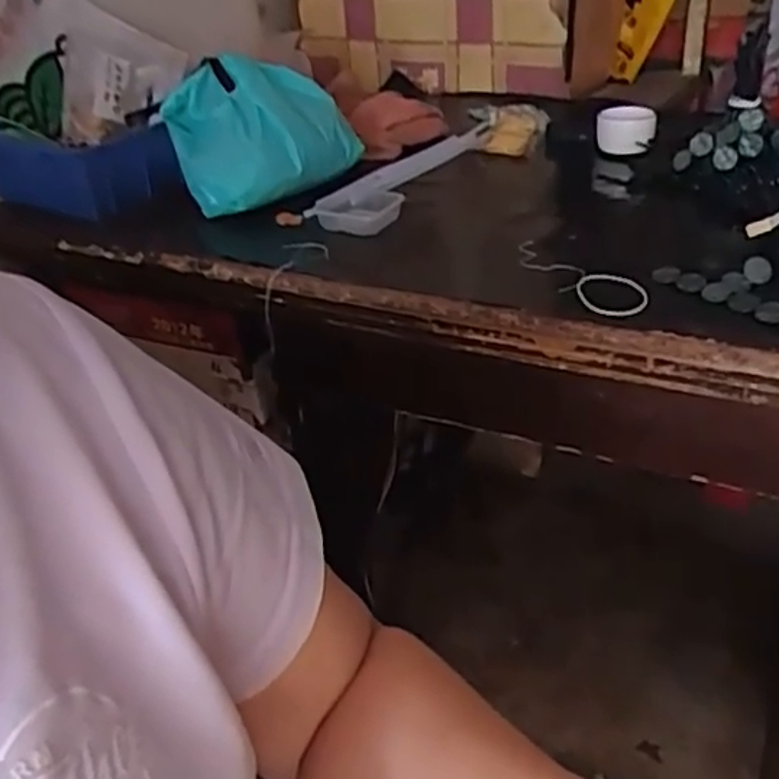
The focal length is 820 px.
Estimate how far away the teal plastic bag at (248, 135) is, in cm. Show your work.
Endpoints: (177, 162), (335, 101)
True size ≈ 18.6 cm
Apparent size = √((335 − 177)² + (162 − 101)²) = 169 px
Distance = focal length × true size ÷ apparent size = 820 × 18.6 ÷ 169 = 90.2 cm
